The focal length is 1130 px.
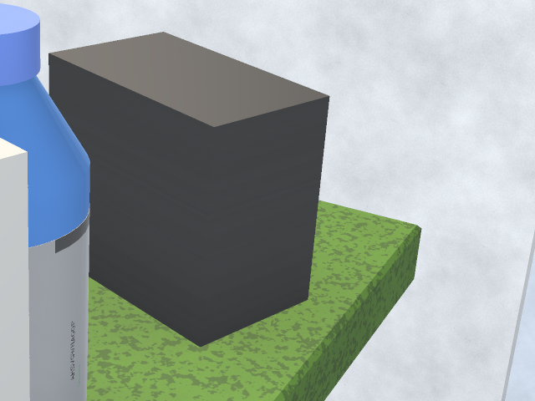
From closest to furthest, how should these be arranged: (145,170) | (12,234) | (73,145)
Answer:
(12,234) → (73,145) → (145,170)

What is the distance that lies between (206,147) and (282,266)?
6.6 cm

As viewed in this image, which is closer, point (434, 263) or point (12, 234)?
point (12, 234)

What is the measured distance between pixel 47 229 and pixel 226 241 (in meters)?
0.10

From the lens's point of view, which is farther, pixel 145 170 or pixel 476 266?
pixel 476 266

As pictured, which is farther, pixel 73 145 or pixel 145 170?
pixel 145 170

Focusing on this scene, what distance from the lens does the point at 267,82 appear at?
40.1 cm

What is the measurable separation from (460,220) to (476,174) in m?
0.04

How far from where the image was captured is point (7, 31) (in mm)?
274

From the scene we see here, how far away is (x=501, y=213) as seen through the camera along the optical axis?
0.79m

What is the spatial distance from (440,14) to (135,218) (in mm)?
415

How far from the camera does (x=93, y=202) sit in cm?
41.5

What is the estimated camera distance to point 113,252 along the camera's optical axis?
41.4 centimetres

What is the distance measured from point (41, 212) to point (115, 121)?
0.376 feet

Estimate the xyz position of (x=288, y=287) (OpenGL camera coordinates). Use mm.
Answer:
(8, -32, -415)

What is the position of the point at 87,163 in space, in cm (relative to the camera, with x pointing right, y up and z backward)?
(-4.8, 1.0, -30.1)

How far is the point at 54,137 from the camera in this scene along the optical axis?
0.946 ft

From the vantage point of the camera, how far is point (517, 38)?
74.1 cm

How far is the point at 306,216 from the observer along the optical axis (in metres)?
0.41

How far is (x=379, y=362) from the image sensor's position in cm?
87.4

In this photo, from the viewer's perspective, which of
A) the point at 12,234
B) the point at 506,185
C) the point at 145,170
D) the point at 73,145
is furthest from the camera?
the point at 506,185

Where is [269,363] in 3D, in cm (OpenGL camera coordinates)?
(0.1, -5.5, -38.4)

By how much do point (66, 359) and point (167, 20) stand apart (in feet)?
1.86
